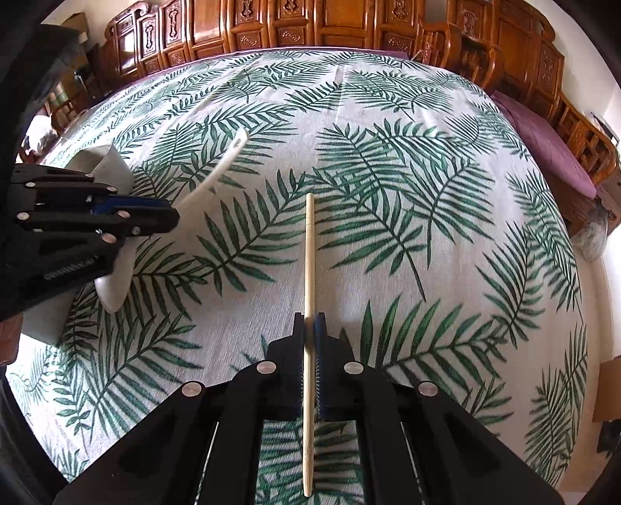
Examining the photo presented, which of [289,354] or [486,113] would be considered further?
[486,113]

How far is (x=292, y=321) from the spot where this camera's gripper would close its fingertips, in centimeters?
1.2

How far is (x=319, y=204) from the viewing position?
0.551 ft

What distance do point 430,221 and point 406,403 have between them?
0.443 ft

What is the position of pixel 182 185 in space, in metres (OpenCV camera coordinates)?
(-0.114, -0.069, 0.187)

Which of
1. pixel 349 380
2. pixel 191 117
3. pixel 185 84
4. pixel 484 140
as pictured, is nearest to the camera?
pixel 349 380

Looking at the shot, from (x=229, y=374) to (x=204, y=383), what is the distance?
0.017 metres

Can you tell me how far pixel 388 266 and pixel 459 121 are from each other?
0.260 meters

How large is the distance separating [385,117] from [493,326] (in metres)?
0.234

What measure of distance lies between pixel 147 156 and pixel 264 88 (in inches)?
7.36

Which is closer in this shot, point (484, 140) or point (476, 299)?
point (476, 299)

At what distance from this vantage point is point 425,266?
0.470 ft

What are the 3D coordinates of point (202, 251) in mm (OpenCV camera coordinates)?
(-74, -8, 155)

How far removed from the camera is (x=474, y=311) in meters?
0.127

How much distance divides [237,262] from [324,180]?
92mm

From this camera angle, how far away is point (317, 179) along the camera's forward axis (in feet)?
0.589

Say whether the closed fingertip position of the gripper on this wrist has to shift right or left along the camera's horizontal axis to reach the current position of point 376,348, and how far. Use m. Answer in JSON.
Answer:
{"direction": "right", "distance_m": 0.036}

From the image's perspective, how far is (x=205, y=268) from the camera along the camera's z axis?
0.489 feet

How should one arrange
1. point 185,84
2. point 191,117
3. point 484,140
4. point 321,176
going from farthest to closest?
point 185,84 > point 191,117 > point 484,140 > point 321,176

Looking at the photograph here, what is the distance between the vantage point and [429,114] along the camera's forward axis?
233 mm

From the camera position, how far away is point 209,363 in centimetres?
12.2

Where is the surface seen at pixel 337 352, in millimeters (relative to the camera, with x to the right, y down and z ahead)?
(12, 36, 91)

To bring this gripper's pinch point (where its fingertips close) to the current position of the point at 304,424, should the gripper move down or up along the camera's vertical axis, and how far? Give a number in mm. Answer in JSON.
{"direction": "down", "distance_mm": 47}

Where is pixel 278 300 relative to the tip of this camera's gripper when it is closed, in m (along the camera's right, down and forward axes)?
(-0.019, -0.014, 0.009)

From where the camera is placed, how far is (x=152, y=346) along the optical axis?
0.125 m

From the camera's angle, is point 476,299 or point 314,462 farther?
point 476,299

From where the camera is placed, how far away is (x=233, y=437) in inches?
1.78
